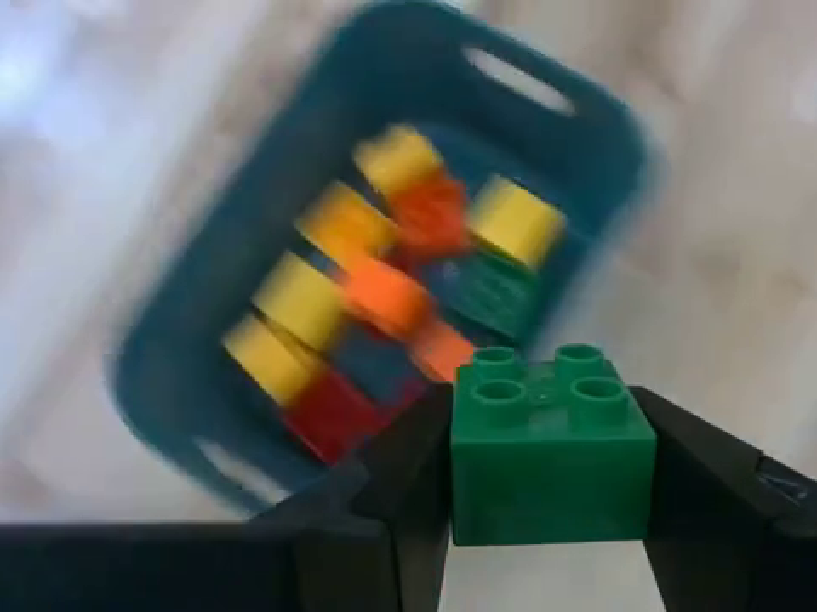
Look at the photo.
How long is the orange block at (390, 300) at its longest point? Tell me briefly.
Somewhere around 4.0 cm.
Give me the range from the camera to the orange block at (390, 300). Tell me briefly.
22.5 cm or so.
closer one? the green block at (552, 441) / the teal tray
Tell me briefly.
Pretty sure it's the green block.
I'm wondering how far the teal tray at (394, 73) is from the green block at (552, 441). Tell me briefly.
They're about 22.7 cm apart.
How wide should I open the fingers to get around the green block at (552, 441)? Tell me briefly.
About 3.1 cm, judging by the image.
